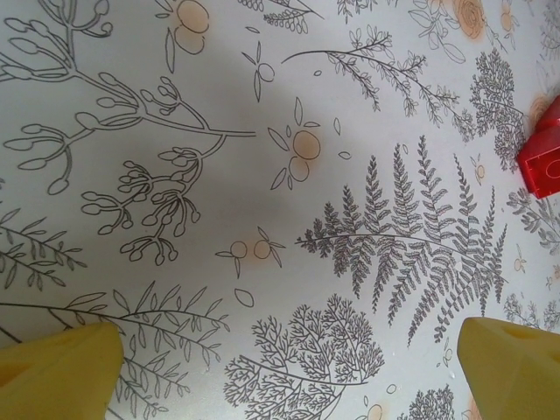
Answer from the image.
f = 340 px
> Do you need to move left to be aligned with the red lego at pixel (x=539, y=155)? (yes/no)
No.
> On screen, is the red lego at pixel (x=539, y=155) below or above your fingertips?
Above.
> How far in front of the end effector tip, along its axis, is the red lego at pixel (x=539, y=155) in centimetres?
13.4 centimeters.
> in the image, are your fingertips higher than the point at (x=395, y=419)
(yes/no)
Yes.
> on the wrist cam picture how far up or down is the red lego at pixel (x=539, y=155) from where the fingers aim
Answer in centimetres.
1.1 centimeters up.
